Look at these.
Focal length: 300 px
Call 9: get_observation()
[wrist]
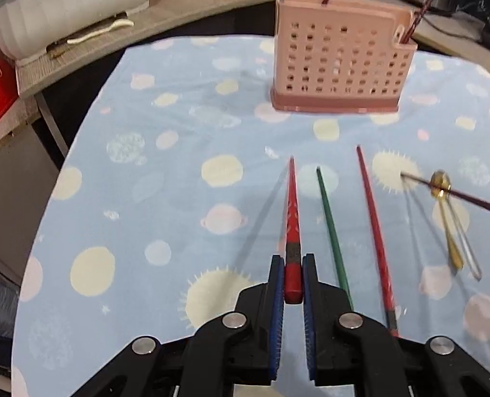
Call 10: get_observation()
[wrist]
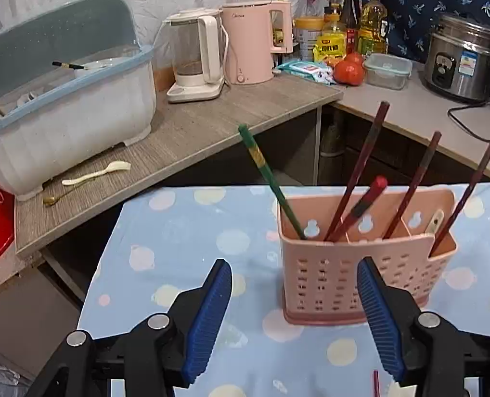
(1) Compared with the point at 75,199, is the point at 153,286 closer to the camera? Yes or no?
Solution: Yes.
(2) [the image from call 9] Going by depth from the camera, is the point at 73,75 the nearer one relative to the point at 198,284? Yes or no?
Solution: No.
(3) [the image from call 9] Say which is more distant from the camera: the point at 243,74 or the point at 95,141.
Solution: The point at 243,74.
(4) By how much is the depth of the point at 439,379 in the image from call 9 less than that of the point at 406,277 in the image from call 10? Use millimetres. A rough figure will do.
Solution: 214 millimetres.
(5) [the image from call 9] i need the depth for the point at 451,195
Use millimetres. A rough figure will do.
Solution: 281 millimetres.
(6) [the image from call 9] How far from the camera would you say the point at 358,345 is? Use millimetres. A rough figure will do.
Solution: 64 millimetres.
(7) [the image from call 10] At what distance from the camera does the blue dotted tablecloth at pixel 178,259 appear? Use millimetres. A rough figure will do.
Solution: 410 millimetres.
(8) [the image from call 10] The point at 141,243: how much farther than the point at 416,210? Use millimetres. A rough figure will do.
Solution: 155 millimetres.
